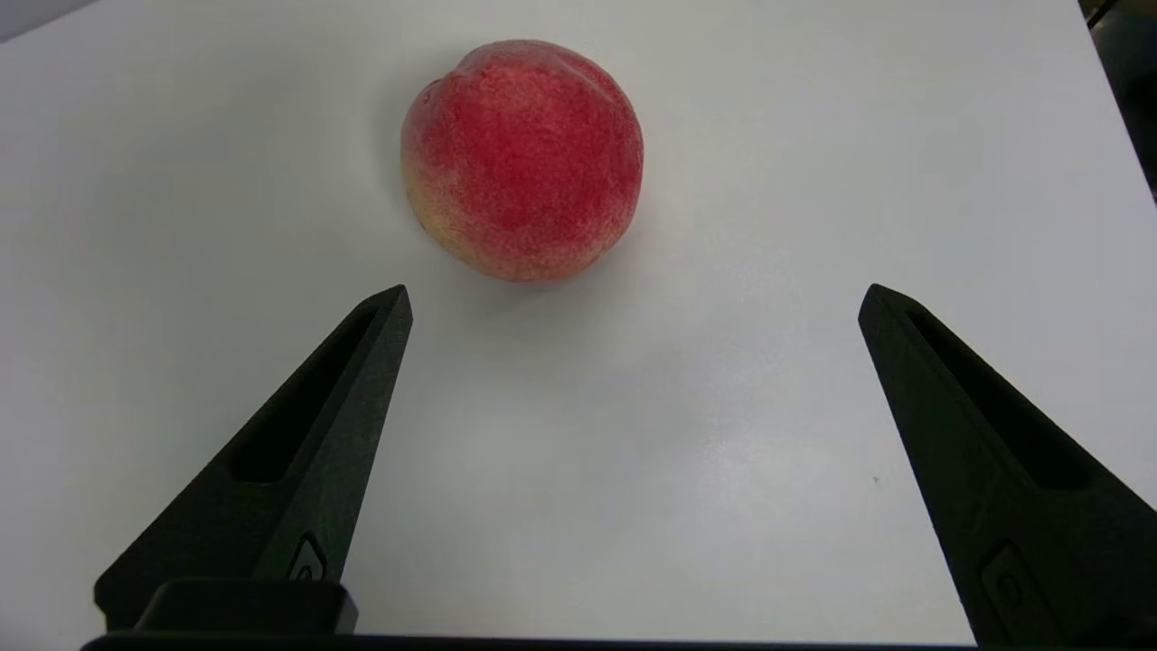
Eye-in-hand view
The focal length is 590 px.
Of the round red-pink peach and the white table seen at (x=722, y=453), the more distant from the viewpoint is the white table.
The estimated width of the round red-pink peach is 3 inches.
